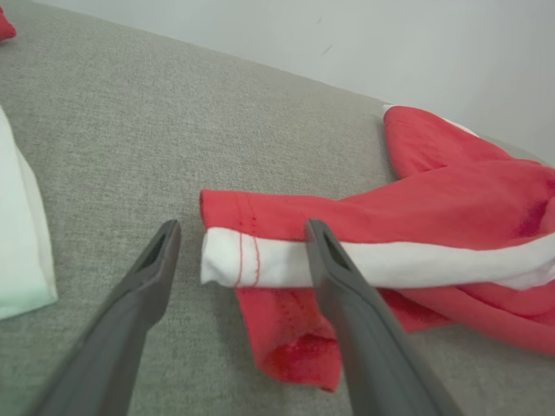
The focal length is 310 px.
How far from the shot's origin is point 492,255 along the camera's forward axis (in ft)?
0.475

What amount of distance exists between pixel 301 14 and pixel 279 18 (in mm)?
35

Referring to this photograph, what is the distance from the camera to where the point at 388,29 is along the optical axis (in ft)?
1.750

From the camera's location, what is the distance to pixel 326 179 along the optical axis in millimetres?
193

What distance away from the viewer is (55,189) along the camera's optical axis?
11.0 cm

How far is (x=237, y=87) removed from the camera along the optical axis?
237 mm

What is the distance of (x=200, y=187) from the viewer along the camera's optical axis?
14.3 centimetres

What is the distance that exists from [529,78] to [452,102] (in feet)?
0.549

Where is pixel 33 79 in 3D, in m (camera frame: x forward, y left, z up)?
(0.149, 0.128, 0.069)

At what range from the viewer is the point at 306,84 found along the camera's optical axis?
303 millimetres

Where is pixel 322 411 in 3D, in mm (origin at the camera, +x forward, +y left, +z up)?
(103, -16, -69)

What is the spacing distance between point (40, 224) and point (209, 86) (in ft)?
0.520

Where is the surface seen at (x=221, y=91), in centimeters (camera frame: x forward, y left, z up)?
(22.2, 4.0, 8.4)

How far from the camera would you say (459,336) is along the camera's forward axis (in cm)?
15.4

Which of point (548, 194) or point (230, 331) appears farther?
point (548, 194)

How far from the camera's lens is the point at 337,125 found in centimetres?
25.9

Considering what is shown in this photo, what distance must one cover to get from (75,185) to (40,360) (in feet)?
0.219

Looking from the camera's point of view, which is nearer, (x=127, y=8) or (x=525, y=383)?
(x=525, y=383)

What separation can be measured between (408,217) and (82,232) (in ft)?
0.461

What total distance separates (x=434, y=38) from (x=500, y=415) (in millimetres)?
600

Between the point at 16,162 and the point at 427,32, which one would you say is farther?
the point at 427,32

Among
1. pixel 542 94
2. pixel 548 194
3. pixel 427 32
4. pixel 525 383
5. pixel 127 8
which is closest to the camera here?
pixel 525 383

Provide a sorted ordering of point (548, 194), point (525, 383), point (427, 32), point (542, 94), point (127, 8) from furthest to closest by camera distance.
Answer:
point (542, 94) > point (427, 32) > point (127, 8) > point (548, 194) > point (525, 383)
